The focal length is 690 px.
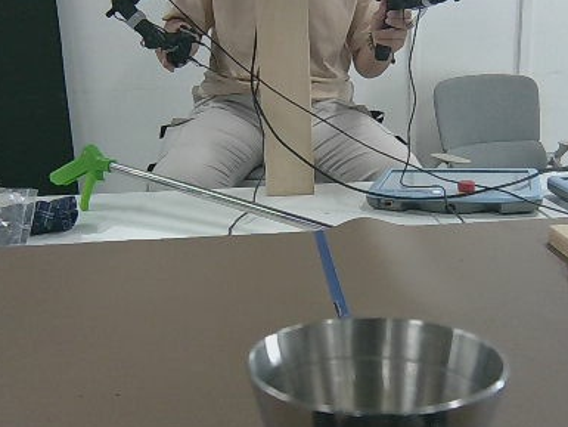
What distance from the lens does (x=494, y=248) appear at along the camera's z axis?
2.070 ft

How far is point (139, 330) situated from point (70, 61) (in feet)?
7.09

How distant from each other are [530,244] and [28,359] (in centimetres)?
44.1

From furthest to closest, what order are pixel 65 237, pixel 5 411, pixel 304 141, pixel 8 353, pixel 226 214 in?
pixel 304 141
pixel 226 214
pixel 65 237
pixel 8 353
pixel 5 411

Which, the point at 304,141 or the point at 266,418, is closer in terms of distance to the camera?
the point at 266,418

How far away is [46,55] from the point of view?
238.8 cm

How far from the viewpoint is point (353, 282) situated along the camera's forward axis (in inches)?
22.30

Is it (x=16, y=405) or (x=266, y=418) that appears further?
(x=16, y=405)

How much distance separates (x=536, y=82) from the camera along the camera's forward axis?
2.62 m

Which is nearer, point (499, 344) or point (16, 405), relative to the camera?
point (16, 405)

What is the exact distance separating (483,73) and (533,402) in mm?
2396

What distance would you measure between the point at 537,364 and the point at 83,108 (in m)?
2.31

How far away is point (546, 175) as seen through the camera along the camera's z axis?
1.27 metres

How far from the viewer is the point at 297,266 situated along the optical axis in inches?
24.00

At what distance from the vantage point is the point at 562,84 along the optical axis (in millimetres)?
2633

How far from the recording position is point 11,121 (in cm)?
242.3

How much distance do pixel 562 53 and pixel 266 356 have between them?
2.69m

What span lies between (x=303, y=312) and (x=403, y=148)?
1051mm

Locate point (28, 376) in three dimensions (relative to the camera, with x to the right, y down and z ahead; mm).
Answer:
(-160, 102, 440)

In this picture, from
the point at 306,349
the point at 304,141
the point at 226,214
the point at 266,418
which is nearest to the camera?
the point at 266,418

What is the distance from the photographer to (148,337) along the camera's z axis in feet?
1.58

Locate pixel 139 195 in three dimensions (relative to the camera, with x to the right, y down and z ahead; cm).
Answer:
(-28.3, -3.4, 136.8)

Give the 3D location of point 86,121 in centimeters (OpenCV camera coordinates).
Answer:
(-70.8, -32.8, 251.8)
